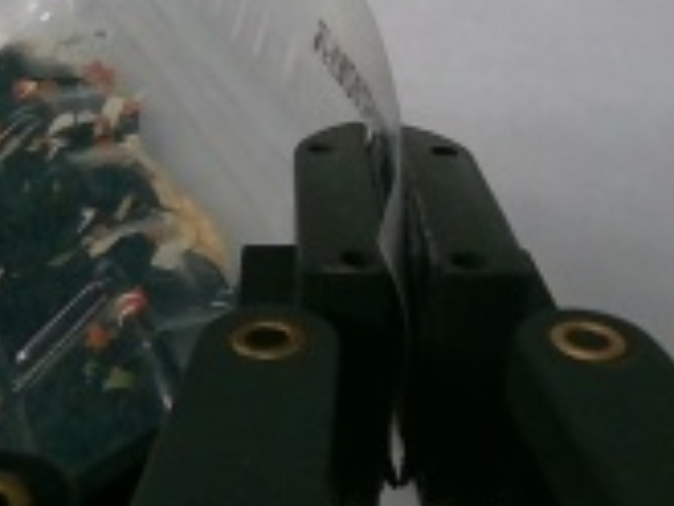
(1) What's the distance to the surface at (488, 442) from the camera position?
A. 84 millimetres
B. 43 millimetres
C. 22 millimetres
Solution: A. 84 millimetres
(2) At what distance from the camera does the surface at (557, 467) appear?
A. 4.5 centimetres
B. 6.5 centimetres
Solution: B. 6.5 centimetres
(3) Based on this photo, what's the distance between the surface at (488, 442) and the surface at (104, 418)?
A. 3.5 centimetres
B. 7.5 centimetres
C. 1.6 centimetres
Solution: B. 7.5 centimetres
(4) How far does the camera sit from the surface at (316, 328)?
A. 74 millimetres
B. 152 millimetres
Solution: A. 74 millimetres
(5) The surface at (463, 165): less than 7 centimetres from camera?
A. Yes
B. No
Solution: B. No
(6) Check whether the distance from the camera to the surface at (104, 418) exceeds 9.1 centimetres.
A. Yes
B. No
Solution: A. Yes
